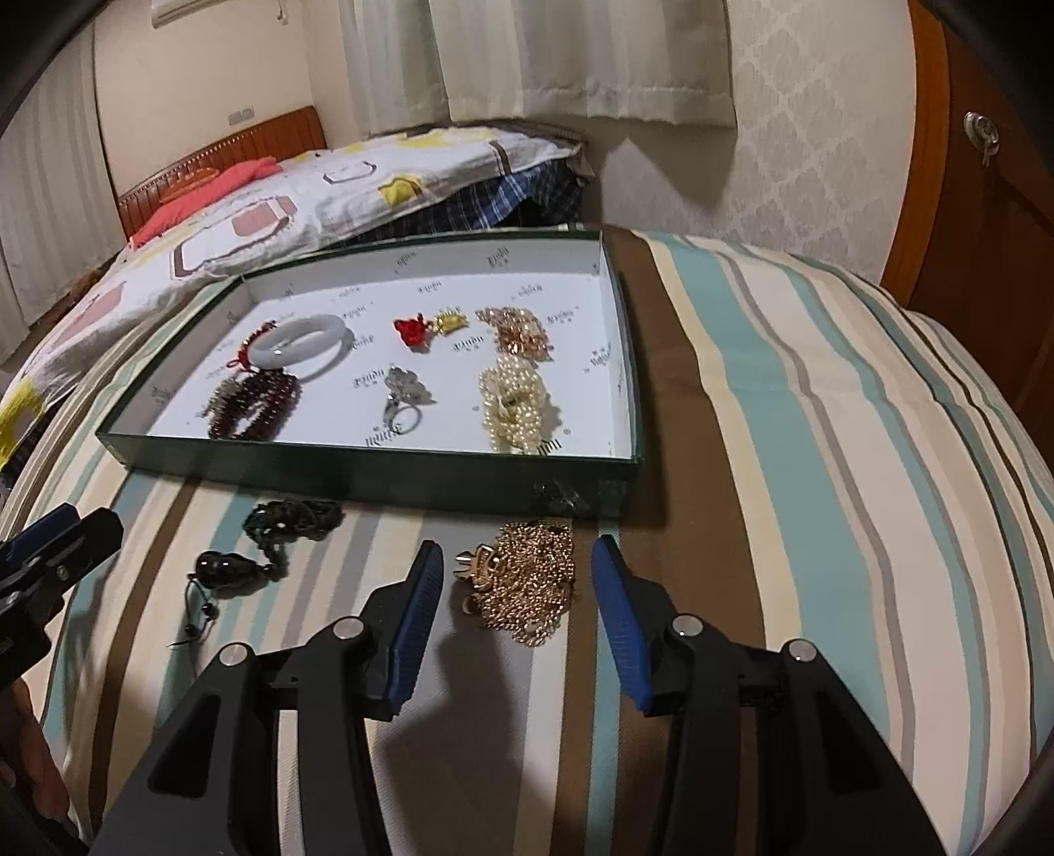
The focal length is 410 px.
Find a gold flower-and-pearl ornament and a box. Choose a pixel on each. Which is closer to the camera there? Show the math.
Gold flower-and-pearl ornament: pixel (514, 394), depth ≈ 16.7 cm
Box: pixel (334, 450), depth ≈ 13.0 cm
Comparison: 13.0 < 16.7
Closer: box
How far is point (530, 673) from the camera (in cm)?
11.1
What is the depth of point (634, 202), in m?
0.780
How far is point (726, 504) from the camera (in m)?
0.142
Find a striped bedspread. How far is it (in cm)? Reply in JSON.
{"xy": [840, 486], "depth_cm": 14.2}
